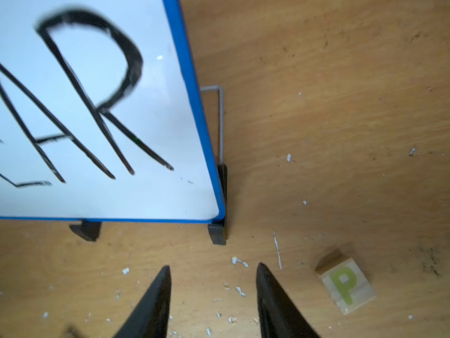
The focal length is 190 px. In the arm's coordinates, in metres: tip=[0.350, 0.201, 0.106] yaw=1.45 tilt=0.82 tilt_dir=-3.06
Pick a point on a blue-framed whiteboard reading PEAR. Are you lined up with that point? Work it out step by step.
Blue-framed whiteboard reading PEAR: at (72, 131)
Spot straight below the gripper: (228, 258)
Error right in the image ≈ -0.088 m
Error up in the image ≈ 0.078 m
Image right, in the arm's axes = (cos(yaw), sin(yaw)) = (cos(1.45), sin(1.45)) = (0.121, 0.993)
Image up, in the arm's axes = (-sin(yaw), cos(yaw)) = (-0.993, 0.121)
Move = error right × image right + error up × image up = -0.088 × (0.121, 0.993) + 0.078 × (-0.993, 0.121) = (-0.088, -0.078) m
Goal = tip + move = (0.350, 0.201) + (-0.088, -0.078) = (0.262, 0.123) m
Length of the move = √((-0.088)² + (-0.078)²) = 0.118 m
Lined up (within 0.02 m)? 0.118 ≥ 0.02, so no
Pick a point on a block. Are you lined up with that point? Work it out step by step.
Block: at (344, 279)
Spot straight below the gripper: (228, 258)
Error right in the image ≈ 0.098 m
Error up in the image ≈ -0.013 m
Image right, in the arm's axes = (cos(yaw), sin(yaw)) = (cos(1.45), sin(1.45)) = (0.121, 0.993)
Image up, in the arm's axes = (-sin(yaw), cos(yaw)) = (-0.993, 0.121)
Move = error right × image right + error up × image up = 0.098 × (0.121, 0.993) + (-0.013) × (-0.993, 0.121) = (0.025, 0.096) m
Goal = tip + move = (0.350, 0.201) + (0.025, 0.096) = (0.375, 0.297) m
Length of the move = √(0.025² + 0.096²) = 0.099 m
Lined up (within 0.02 m)? 0.099 ≥ 0.02, so no
